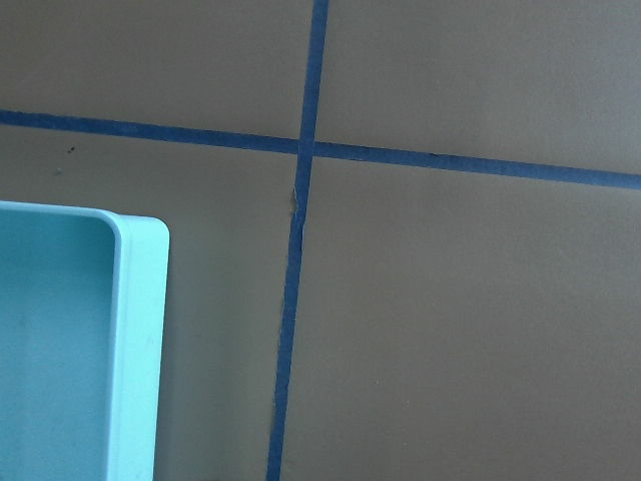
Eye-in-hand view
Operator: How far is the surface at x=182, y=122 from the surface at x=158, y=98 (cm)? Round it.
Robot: 2cm
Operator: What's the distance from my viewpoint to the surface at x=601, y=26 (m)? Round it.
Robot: 0.32m
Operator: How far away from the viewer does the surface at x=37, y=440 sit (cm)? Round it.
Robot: 33cm
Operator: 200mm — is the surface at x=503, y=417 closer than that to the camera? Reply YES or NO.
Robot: NO
